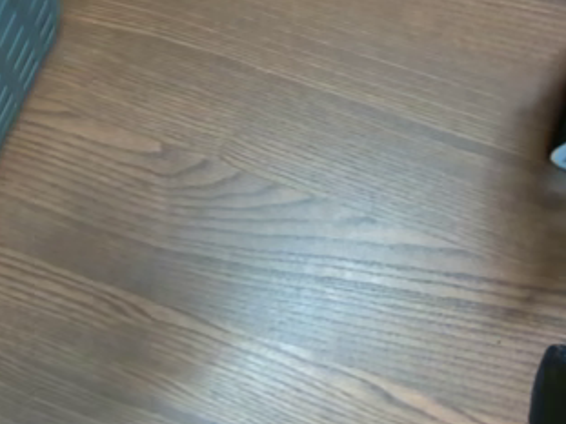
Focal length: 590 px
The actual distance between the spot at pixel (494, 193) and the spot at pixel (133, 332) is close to 0.32 m.
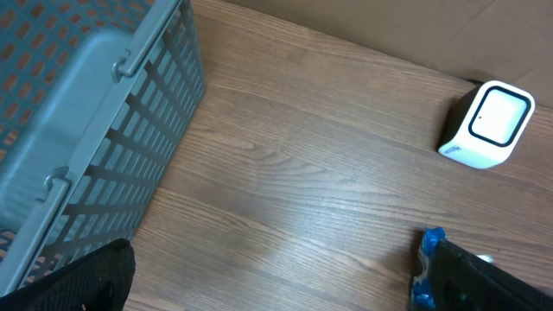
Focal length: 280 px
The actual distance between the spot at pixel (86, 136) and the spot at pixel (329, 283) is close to 0.40 m.
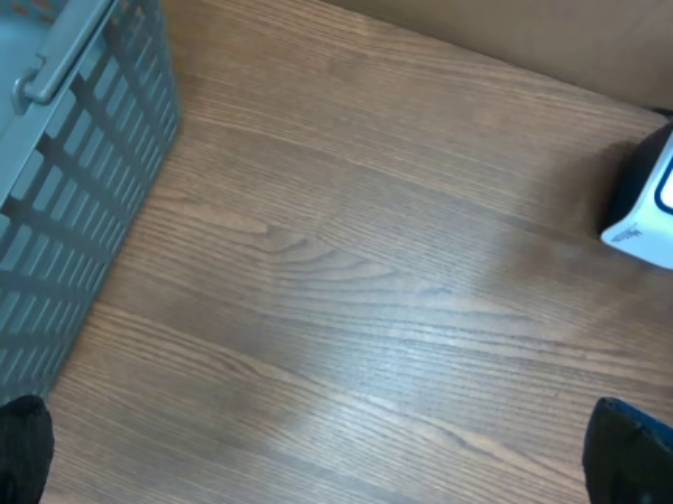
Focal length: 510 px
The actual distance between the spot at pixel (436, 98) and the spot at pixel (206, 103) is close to 0.24 m.
